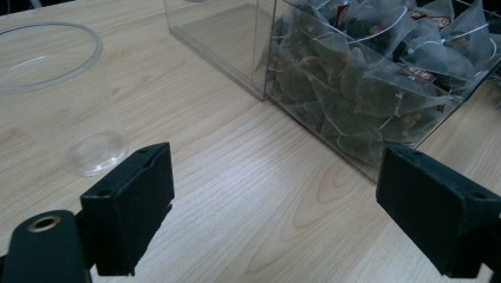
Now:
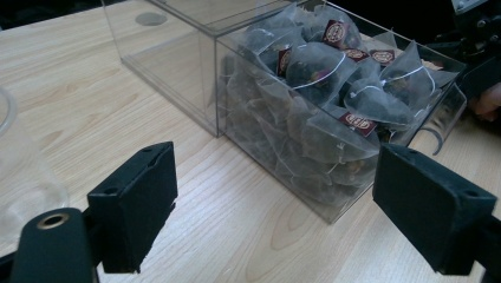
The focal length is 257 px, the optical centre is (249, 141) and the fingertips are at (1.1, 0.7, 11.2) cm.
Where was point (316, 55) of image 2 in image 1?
[375, 11]
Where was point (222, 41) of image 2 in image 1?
out of view
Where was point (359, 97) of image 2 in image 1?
[418, 52]
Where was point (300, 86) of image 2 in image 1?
[358, 40]
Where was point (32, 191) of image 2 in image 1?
[97, 136]
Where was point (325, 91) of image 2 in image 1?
[382, 47]
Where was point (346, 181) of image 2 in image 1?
[399, 136]
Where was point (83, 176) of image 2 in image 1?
[140, 127]
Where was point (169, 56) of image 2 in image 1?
[215, 27]
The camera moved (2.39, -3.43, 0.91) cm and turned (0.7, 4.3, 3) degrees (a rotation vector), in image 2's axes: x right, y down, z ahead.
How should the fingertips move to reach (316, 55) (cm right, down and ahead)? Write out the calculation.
In image 1: (375, 11)
Lens distortion: small
With the camera's turn undone = (375, 11) rotated by (-0.7, -4.3, -3) degrees = (345, 13)
Parallax in y = 13 - 55 = -42 px
Pixels from centre = 13 - 141 = -128 px
Depth = (focal length * move down - pixels from centre * move ahead) / parallax = (257 * (-3.43) - (-128) * 0.91) / (-42) = (-881.51 - (-116.48)) / (-42) = -765.03 / (-42) = 18.2 cm
Right of the camera = (x - centre x) * depth / focal length = (316 - 249) * 18.2 / 257 = 4.7 cm
Down from the camera = (y - centre y) * depth / focal length = (55 - 141) * 18.2 / 257 = -6.1 cm
From the fingertips = (right, down, depth) - fingertips = (4.7, -6.1, 18.2) - (1.1, 0.7, 11.2) = (3.6, -6.8, 7.0) cm
If I closed now, would that point be between the fingertips? no
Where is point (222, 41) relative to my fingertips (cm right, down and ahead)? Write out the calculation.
In image 1: out of view, so can't triangulate
Depth ≈ 18.5 cm
Right of the camera = (x - centre x) * depth / focal length = (222 - 249) * 18.5 / 257 = -1.9 cm
Down from the camera = (y - centre y) * depth / focal length = (41 - 141) * 18.5 / 257 = -7.2 cm
From the fingertips = (right, down, depth) - fingertips = (-1.9, -7.2, 18.5) - (1.1, 0.7, 11.2) = (-3.0, -7.9, 7.3) cm
If I closed now, would that point be between the fingertips? no
